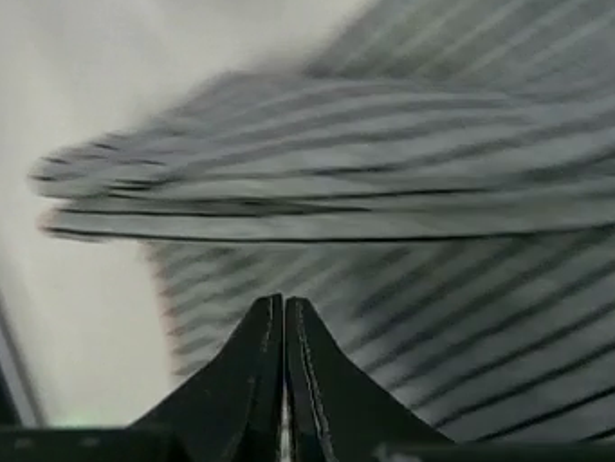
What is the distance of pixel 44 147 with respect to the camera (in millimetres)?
302

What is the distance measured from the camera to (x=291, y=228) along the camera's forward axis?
0.603ft

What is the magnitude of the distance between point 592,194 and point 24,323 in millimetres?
272

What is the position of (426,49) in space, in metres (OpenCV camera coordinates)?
(0.028, -0.042, 0.164)

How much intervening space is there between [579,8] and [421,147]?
0.139 ft

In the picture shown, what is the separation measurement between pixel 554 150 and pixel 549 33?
0.025 m

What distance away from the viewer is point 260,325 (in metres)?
0.126

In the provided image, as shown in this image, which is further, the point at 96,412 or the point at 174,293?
the point at 96,412

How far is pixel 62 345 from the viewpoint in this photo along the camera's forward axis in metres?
0.303

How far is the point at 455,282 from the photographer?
6.37 inches

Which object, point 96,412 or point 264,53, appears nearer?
point 264,53

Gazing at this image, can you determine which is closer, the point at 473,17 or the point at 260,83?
the point at 473,17

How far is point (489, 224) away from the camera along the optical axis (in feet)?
0.496

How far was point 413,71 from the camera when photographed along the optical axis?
167 millimetres

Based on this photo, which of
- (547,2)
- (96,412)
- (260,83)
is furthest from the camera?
(96,412)

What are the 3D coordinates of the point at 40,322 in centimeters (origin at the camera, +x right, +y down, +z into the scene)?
(-11.9, 4.0, 31.6)

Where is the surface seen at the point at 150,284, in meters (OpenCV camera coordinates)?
(-0.055, 0.018, 0.250)

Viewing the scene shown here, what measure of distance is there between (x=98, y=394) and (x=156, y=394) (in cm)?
4.2

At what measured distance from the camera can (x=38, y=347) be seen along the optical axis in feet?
1.048

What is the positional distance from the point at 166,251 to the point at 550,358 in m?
0.133

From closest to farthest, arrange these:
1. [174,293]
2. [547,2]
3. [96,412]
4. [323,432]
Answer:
[323,432]
[547,2]
[174,293]
[96,412]

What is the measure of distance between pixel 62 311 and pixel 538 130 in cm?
22.6

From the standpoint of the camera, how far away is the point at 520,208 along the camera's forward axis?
0.479 feet
